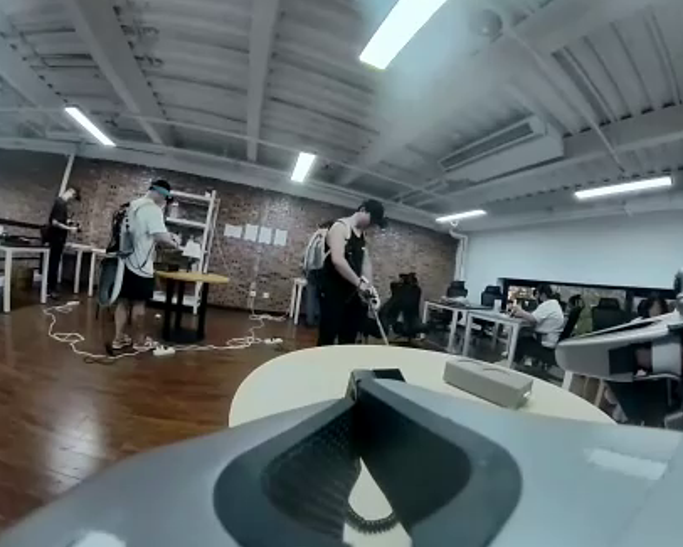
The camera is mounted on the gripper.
Q: Does the surface at (246, 71) lie farther from the camera than the surface at (236, 265)?
(1) Yes
(2) No
A: 2
Q: Is the surface at (219, 132) nearer to the camera than the surface at (241, 64), or the other way round?
(1) the surface at (219, 132)
(2) the surface at (241, 64)
A: 2
Q: Check whether the distance from the camera to the surface at (512, 386) is below 100cm.
(1) Yes
(2) No
A: 1
Q: Would you say the surface at (152, 354) lies more than 380cm from where the camera is?
(1) No
(2) Yes
A: 1
Q: Taking 400cm as the threshold, is the surface at (552, 165) beyond it from the camera?
(1) No
(2) Yes
A: 1
Q: How far does the surface at (246, 71) sit from the surface at (152, 354)?
(1) 780cm
(2) 480cm
(3) 296cm
(4) 182cm
A: 3
